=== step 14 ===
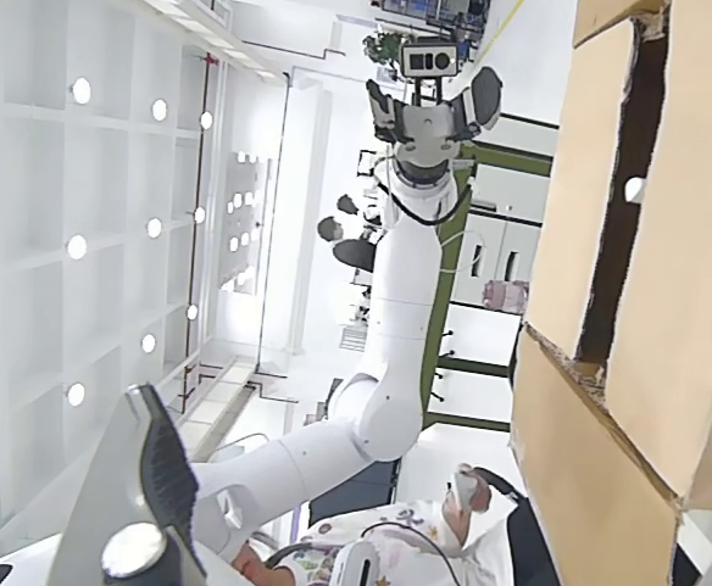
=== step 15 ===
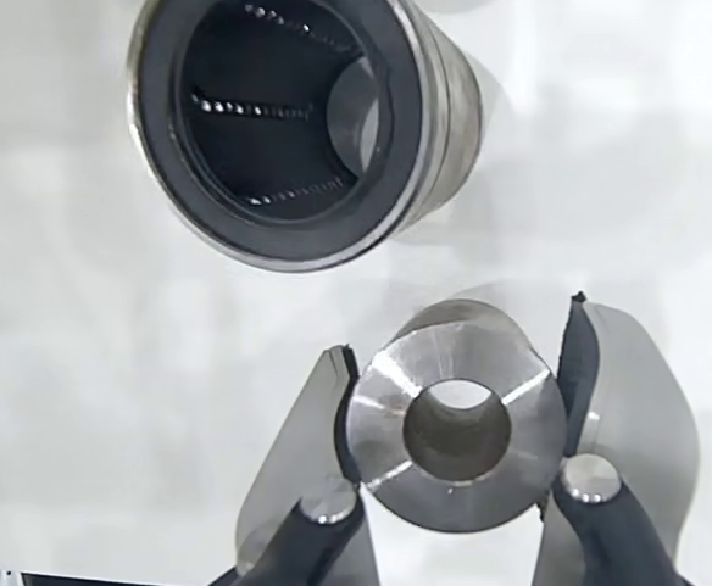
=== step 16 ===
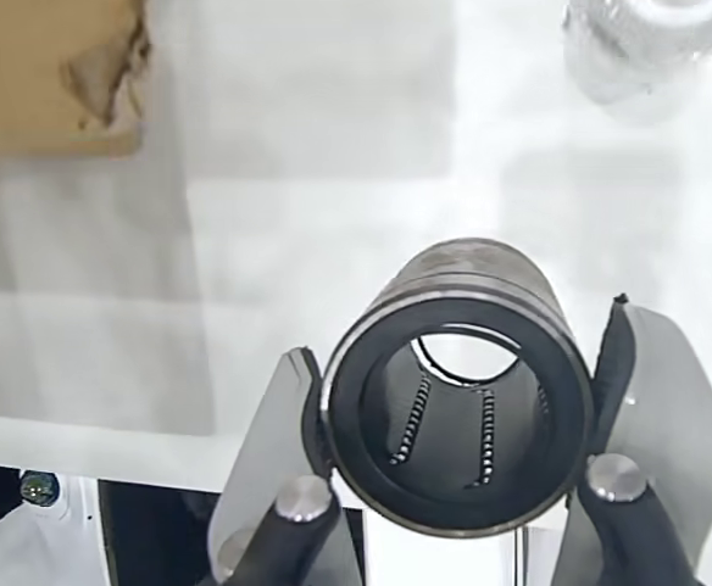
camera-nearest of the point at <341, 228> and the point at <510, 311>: point at <510, 311>
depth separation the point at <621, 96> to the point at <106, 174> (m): 0.08
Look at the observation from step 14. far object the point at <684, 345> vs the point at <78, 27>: point at <78, 27>
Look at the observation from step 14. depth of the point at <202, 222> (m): 7.94
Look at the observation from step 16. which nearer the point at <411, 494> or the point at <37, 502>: point at <411, 494>
